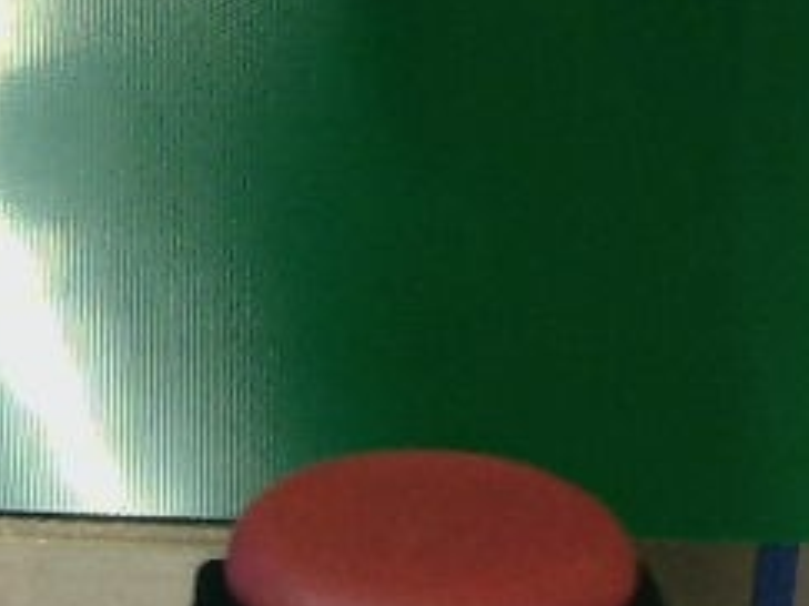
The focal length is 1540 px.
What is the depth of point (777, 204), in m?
0.275
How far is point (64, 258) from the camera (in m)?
0.282
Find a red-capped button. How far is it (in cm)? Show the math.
Position in the image: (424, 571)
Edge pixels: (231, 552), (632, 588)
Size in pixels = sqrt((632 - 231)^2 + (588 - 552)^2) = 403 px
Real size: about 3.7 cm
Depth = focal length * real size / size in pixels = 1540 * 3.7 / 403 = 14.1 cm
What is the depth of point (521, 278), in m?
0.279
